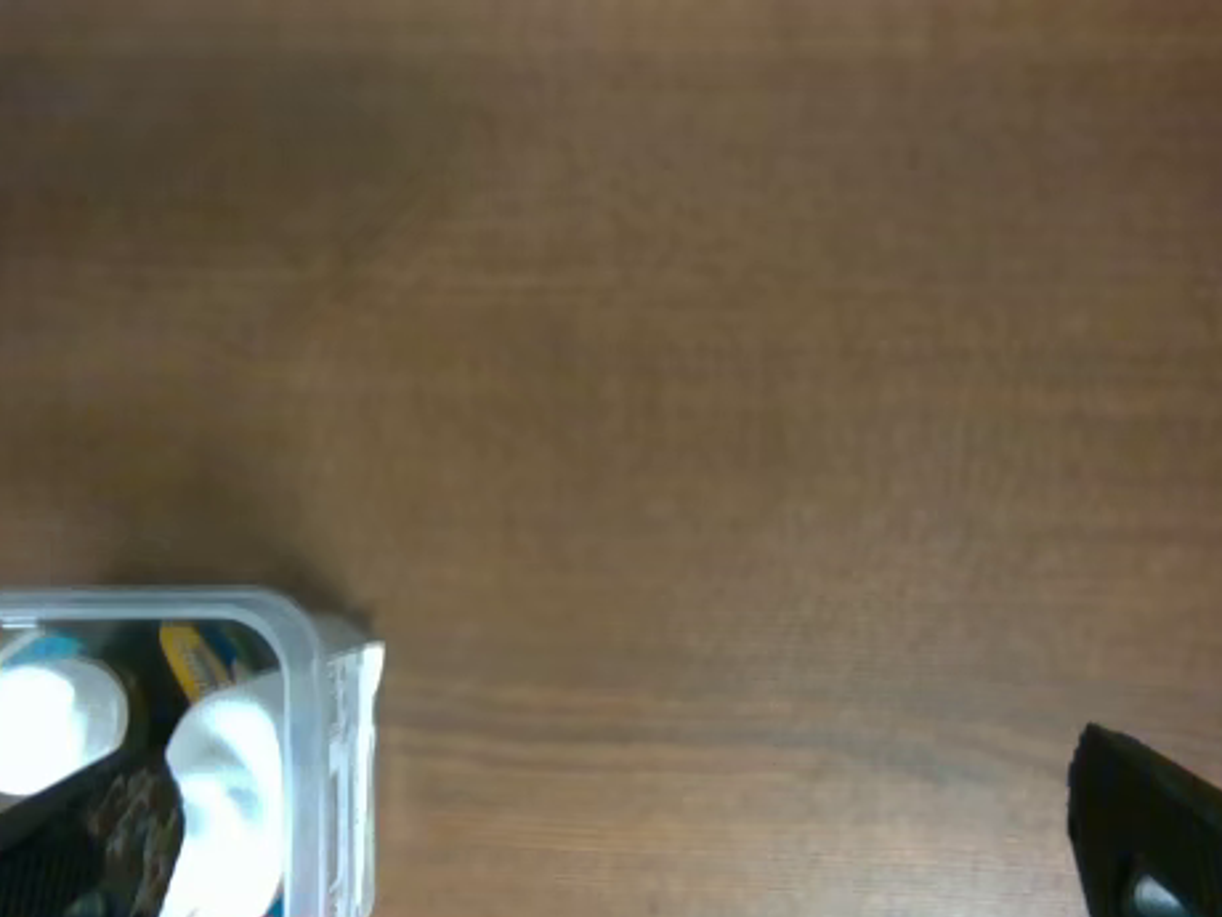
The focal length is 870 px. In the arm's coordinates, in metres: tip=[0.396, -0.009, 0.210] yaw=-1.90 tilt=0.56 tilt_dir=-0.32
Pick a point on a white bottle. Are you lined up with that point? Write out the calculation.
White bottle: pixel (221, 748)
Spot straight below the gripper: (597, 654)
Offset right in the picture ≈ -0.093 m
Offset up in the picture ≈ -0.017 m
Picture right, in the arm's axes = (cos(yaw), sin(yaw)) = (cos(-1.90), sin(-1.90)) = (-0.323, -0.946)
Picture up, in the arm's axes = (-sin(yaw), cos(yaw)) = (0.946, -0.323)
Move = offset right * picture right + offset up * picture up = -0.093 * (-0.323, -0.946) + (-0.017) * (0.946, -0.323) = (0.014, 0.093) m
New position = tip + move = (0.396, -0.009) + (0.014, 0.093) = (0.410, 0.084) m
Distance to move = sqrt(0.014^2 + 0.093^2) = 0.094 m
Lined up (within 0.02 m)? 0.094 >= 0.02, so no
